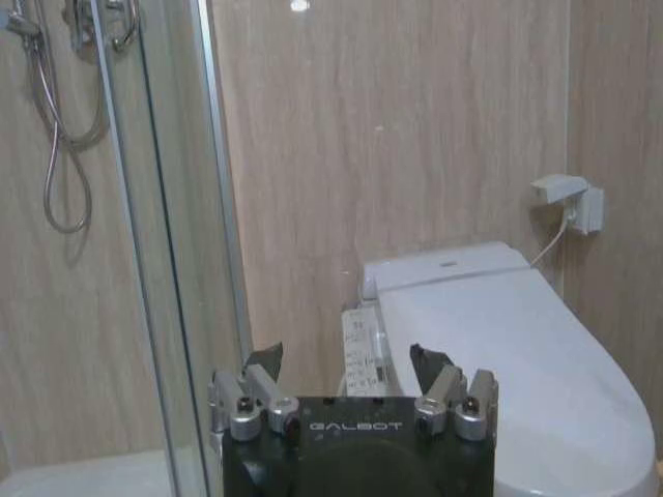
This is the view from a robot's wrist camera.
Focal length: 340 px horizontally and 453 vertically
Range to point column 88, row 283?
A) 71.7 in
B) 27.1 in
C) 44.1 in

C

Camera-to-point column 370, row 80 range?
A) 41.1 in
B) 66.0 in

A

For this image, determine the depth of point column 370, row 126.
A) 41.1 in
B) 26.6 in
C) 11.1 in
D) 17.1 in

A

